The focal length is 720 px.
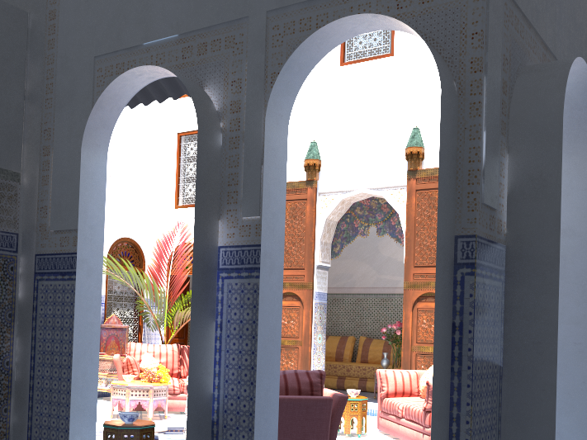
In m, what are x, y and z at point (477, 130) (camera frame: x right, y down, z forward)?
(0.58, -0.27, 2.34)

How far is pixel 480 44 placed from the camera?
2378 mm

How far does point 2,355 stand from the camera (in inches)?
133

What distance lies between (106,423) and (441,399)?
7.60 feet

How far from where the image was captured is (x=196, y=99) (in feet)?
9.36

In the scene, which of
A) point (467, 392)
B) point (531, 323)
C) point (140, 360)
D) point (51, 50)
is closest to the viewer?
point (467, 392)

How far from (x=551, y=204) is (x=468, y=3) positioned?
706mm

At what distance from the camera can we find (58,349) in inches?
129

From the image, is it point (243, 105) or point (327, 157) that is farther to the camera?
point (327, 157)

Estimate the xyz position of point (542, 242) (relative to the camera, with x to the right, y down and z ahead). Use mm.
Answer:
(842, 78, 2473)

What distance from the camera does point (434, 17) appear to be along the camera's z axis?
2.48 meters

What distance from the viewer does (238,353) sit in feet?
8.91

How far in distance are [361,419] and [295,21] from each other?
392cm

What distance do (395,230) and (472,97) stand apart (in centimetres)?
553

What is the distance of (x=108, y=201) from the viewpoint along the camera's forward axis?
336 inches

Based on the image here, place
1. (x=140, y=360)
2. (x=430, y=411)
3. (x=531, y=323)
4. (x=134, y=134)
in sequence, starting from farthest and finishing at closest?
(x=134, y=134)
(x=140, y=360)
(x=430, y=411)
(x=531, y=323)

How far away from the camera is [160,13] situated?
3175 millimetres

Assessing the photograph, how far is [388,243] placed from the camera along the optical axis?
1010 centimetres

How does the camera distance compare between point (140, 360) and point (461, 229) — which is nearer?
point (461, 229)

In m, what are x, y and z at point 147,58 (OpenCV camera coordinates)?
(-0.63, -0.69, 3.19)

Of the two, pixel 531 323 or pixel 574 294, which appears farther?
pixel 574 294

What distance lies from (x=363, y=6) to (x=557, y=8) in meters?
1.05

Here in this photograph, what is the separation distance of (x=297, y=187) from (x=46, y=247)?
4944 millimetres
